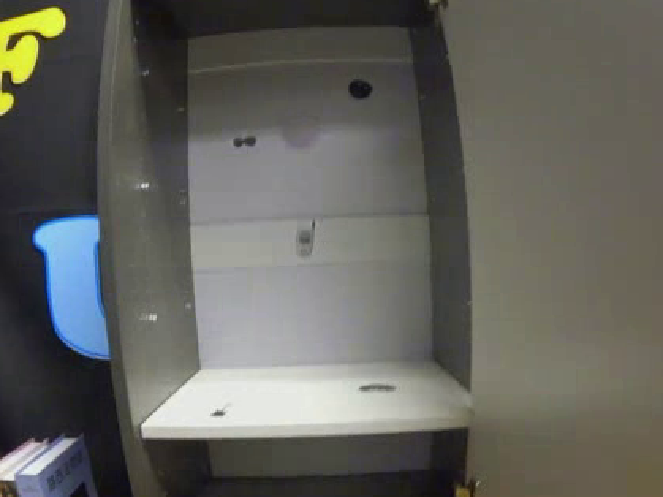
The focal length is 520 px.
The range from the camera to pixel x=242, y=13 is 61.0 cm.
The range from the camera to the grey shoe cabinet @ x=144, y=236 is 52.0 cm.
Seen from the camera, pixel x=247, y=375 lies at a depth of 65.8 cm.
Pixel x=87, y=10 is at a depth of 82.4 cm.
The direct distance between the grey shoe cabinet @ x=144, y=236 and pixel x=242, y=13 works out to 36.2 cm.
Pixel x=412, y=326 sits 73.5 cm from the camera.
Pixel x=60, y=140 sits 80.2 cm from the camera.
Pixel x=11, y=209 has a depth from the camera of 78.3 cm.
